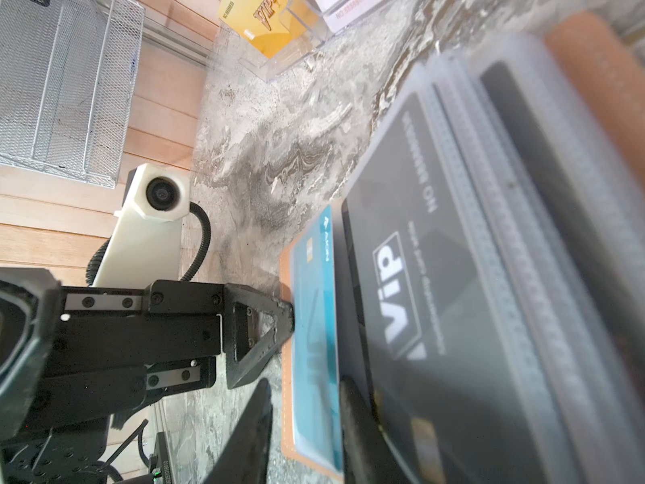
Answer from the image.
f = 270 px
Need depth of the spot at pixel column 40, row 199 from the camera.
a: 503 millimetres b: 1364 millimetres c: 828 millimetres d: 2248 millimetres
a

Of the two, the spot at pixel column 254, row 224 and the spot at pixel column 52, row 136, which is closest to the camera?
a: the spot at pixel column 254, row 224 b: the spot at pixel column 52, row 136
a

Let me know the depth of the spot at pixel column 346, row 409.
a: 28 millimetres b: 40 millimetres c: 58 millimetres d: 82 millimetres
d

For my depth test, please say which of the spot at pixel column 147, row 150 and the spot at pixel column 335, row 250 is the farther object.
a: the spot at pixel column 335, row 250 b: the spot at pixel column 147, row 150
b

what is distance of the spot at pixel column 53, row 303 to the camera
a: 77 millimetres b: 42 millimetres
a

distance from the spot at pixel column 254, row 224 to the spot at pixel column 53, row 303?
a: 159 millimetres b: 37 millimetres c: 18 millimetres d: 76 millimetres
a

